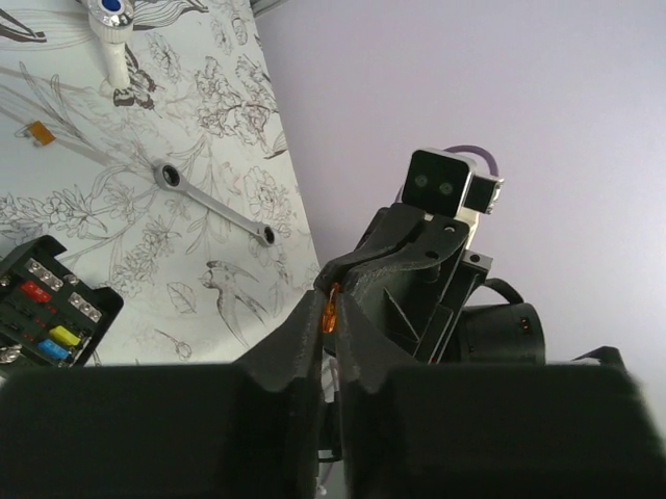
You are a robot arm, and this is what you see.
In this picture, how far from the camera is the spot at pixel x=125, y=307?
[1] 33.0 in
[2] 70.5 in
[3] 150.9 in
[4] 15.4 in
4
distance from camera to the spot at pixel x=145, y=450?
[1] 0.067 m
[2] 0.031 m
2
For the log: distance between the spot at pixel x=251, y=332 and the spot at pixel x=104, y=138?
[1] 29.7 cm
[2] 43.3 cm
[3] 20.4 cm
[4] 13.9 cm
1
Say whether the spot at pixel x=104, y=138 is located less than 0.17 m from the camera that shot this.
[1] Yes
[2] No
2
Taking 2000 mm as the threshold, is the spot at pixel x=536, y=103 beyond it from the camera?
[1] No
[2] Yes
1
